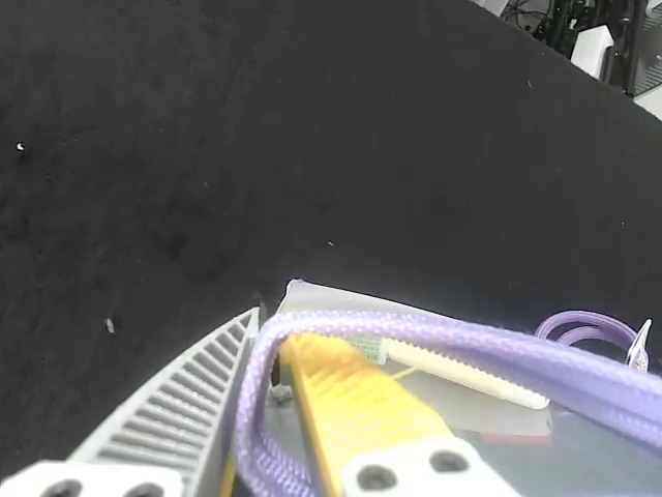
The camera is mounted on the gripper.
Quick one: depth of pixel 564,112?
34.9 cm.
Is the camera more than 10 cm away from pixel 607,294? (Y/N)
Y.
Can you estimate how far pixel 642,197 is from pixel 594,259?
6.8 cm.
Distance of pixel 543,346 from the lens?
9.8 cm.
